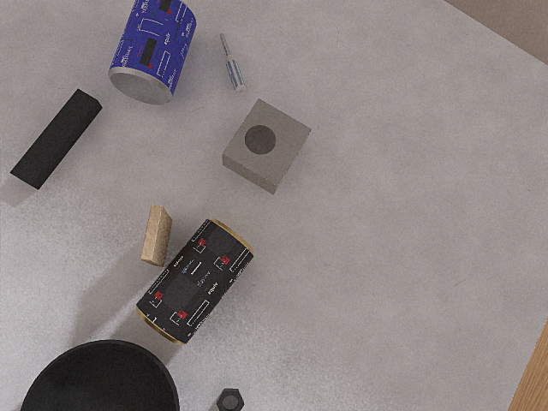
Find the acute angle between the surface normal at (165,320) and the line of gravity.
around 7 degrees

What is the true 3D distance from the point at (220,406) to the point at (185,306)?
around 4.7in

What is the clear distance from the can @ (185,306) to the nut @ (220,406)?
around 2.6in

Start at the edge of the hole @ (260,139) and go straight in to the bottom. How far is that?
around 0.8in

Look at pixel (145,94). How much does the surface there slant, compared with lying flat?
around 90 degrees

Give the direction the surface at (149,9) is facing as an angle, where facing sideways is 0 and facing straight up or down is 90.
around 80 degrees

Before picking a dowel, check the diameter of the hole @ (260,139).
around 1.4in

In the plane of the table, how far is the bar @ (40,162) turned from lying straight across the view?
around 60 degrees

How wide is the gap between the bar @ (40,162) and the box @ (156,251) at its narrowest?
around 5.4in

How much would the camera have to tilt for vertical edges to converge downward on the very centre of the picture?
around 14 degrees

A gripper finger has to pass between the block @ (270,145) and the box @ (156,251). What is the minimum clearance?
around 3.5in

